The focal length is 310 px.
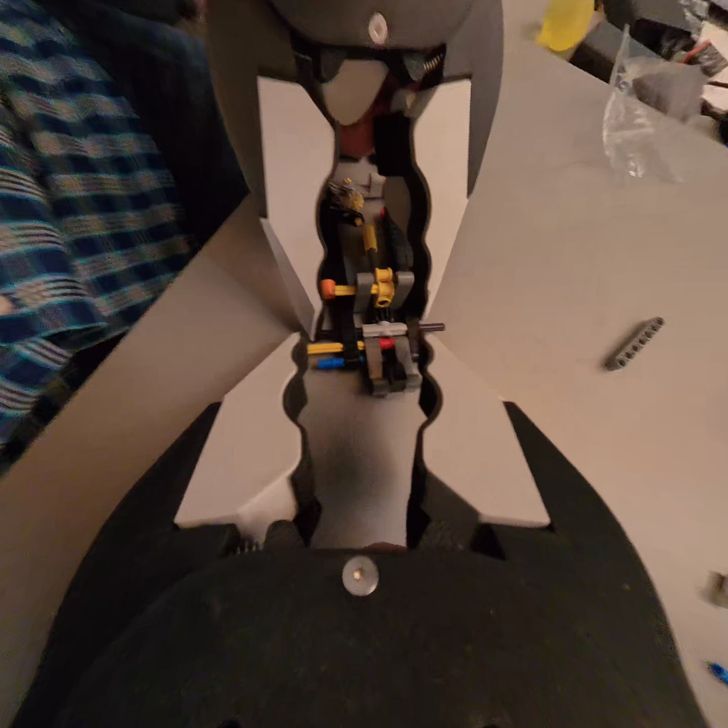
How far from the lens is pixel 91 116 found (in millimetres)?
172

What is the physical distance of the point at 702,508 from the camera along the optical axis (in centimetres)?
17.5

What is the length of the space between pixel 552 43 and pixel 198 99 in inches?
14.03

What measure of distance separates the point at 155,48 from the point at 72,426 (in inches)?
9.81

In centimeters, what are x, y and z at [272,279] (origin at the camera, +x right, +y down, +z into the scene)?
(-5.2, -4.8, 17.5)

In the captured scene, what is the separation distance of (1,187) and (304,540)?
0.179 meters

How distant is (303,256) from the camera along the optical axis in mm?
130

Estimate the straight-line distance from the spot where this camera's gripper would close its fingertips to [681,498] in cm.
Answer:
20.4

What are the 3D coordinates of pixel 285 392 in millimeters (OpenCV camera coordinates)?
(-24, 9, 95)

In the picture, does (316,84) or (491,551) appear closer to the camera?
(491,551)

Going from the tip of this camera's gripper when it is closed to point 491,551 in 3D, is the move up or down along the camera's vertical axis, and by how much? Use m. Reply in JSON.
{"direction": "down", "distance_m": 0.053}

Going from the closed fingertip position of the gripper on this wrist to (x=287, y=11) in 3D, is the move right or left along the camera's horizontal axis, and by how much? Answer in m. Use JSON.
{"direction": "left", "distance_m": 0.022}

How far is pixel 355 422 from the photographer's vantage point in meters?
0.159

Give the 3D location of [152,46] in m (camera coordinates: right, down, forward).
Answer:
(-0.141, -0.212, 0.204)

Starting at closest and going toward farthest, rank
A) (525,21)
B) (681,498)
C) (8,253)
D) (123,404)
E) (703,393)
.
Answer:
(8,253) < (123,404) < (681,498) < (703,393) < (525,21)

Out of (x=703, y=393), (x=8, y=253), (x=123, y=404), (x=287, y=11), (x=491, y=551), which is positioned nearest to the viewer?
(x=491, y=551)

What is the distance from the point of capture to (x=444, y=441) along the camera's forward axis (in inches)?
3.09

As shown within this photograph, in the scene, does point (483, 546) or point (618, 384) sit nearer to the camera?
point (483, 546)

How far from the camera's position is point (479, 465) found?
7.2 cm

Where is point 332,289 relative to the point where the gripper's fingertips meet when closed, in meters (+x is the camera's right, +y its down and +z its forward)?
(-0.017, -0.023, 0.003)

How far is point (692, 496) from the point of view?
0.176m

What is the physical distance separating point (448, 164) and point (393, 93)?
4.0cm

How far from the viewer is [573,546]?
0.188 ft

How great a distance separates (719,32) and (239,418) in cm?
71.8

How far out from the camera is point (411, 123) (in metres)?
0.114

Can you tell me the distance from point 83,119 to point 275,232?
15.5cm
